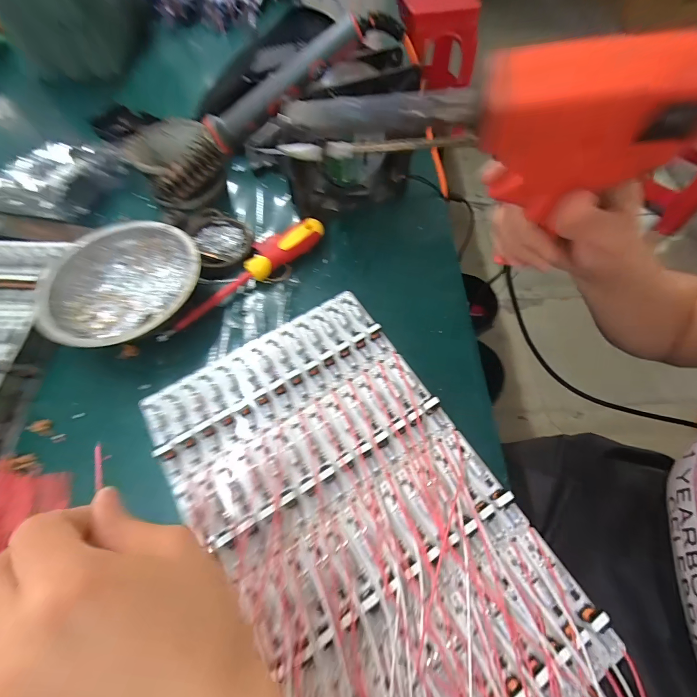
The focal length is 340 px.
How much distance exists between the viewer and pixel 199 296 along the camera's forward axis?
1.029ft

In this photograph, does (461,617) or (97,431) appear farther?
(97,431)

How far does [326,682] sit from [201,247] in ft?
1.142

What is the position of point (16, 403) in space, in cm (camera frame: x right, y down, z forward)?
(-26.1, 4.3, 26.9)

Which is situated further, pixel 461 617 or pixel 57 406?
pixel 57 406

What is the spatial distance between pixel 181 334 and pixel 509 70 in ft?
0.926

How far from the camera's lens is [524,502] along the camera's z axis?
1.174 ft

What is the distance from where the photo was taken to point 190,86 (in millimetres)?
734

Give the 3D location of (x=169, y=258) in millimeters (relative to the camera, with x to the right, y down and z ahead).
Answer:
(-168, -84, 322)

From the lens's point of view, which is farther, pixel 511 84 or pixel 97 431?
pixel 97 431

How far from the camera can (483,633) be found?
0.652 feet

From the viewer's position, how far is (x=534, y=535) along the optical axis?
0.226m

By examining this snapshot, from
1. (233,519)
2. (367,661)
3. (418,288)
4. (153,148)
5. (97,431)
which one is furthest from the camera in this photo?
(153,148)

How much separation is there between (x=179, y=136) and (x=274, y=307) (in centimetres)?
24.3

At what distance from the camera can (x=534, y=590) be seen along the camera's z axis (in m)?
0.208

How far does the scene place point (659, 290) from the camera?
0.287 m

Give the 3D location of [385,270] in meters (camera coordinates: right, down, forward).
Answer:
(0.036, -0.076, 0.333)

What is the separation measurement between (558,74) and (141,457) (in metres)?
0.320

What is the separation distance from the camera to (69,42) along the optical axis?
496 millimetres

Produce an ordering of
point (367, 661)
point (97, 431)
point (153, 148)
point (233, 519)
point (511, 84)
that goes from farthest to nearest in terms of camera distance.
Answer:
point (153, 148)
point (97, 431)
point (233, 519)
point (367, 661)
point (511, 84)

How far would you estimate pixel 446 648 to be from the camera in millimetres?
198

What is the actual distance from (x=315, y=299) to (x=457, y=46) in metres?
1.601

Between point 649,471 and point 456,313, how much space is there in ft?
0.910
